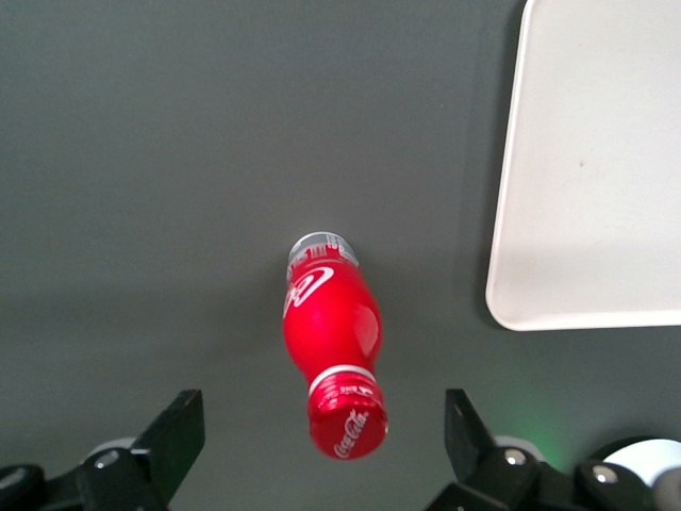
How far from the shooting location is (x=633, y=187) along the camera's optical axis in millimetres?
335

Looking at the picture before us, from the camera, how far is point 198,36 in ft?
0.863

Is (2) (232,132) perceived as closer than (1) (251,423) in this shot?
Yes

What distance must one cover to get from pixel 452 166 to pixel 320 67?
0.120 meters

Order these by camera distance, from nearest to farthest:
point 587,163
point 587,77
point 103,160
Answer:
point 103,160 → point 587,77 → point 587,163

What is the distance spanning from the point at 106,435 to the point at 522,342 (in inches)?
14.58

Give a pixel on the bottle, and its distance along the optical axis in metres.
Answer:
(332, 339), 0.187 metres

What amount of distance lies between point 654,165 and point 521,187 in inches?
4.57

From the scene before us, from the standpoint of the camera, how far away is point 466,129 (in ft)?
0.999

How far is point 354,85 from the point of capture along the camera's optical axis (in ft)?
0.936

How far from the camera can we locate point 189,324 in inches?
12.67

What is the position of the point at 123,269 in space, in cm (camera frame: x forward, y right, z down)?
(30.3, -16.4, 1.0)

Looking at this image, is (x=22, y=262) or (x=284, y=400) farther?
(x=284, y=400)

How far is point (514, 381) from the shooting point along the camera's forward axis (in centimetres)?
38.0

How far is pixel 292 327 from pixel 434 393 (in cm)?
21.7

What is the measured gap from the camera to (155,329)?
32.0cm

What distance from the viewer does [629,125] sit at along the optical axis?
318 millimetres

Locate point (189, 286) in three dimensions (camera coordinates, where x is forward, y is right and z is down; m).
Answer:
(0.313, -0.119, 0.024)
